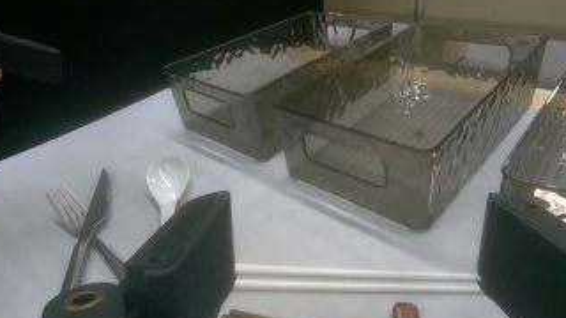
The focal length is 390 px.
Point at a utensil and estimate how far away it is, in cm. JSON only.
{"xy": [168, 166], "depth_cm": 38.8}
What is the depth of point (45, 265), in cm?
31.9
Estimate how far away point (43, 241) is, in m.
0.345
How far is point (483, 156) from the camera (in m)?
0.350
